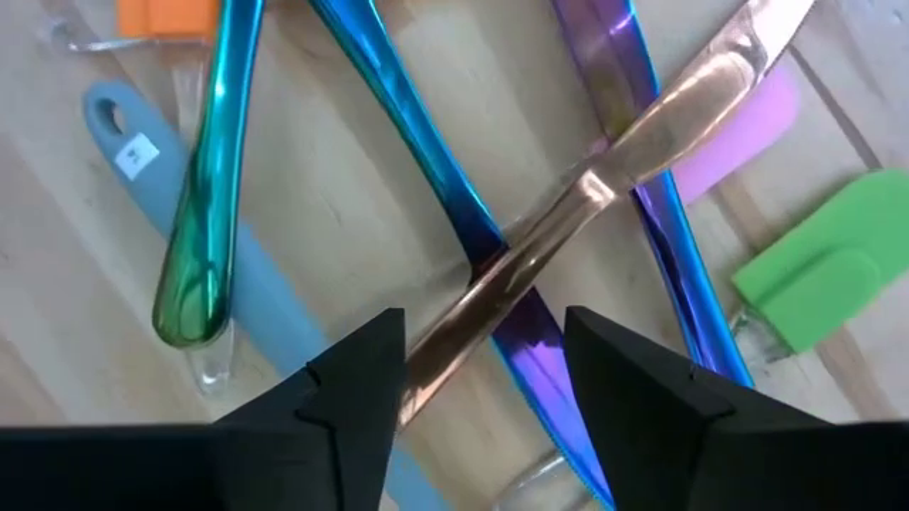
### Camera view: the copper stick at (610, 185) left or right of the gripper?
right

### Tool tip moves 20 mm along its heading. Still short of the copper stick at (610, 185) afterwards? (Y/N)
Y

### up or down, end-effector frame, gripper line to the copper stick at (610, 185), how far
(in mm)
up 28 mm

